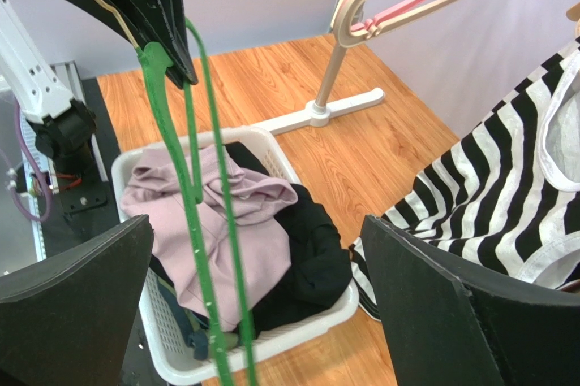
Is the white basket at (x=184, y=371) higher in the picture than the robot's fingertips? No.
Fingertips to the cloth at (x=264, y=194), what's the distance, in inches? It measures 13.4 in.
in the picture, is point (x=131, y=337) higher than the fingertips No.
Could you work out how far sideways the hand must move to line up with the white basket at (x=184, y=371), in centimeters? 8.2 cm to the left, roughly.
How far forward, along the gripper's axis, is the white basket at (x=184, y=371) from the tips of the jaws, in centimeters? Still 1.2 cm.
